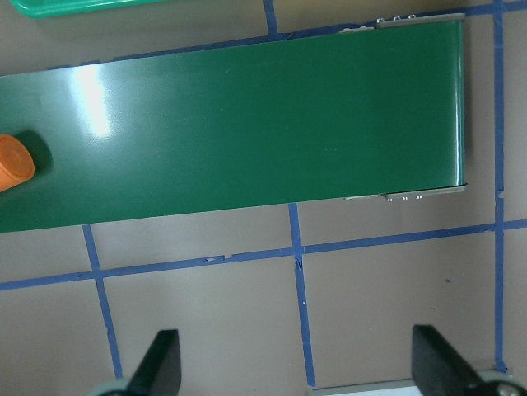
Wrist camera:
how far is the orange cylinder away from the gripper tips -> Something like 12.6 inches.
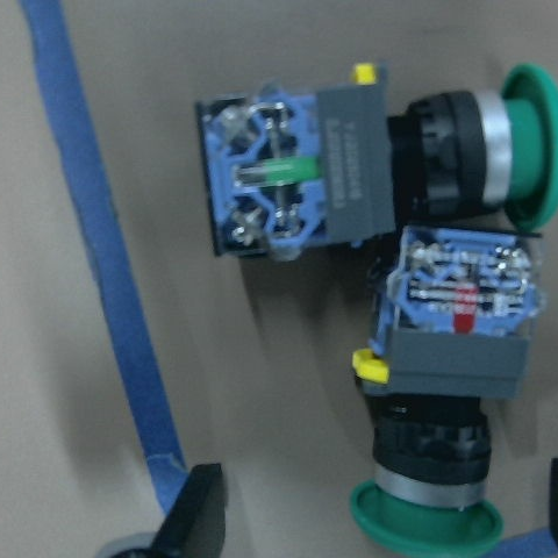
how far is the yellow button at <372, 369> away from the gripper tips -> Something like 2.0 inches.
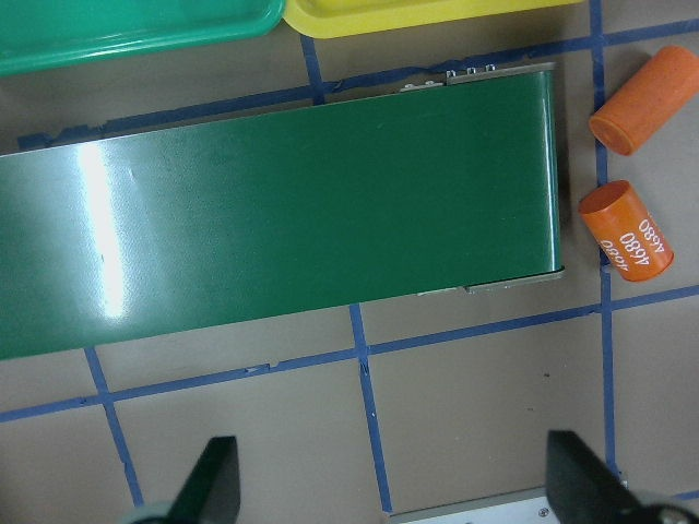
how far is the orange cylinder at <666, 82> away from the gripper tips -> Something like 15.2 inches.
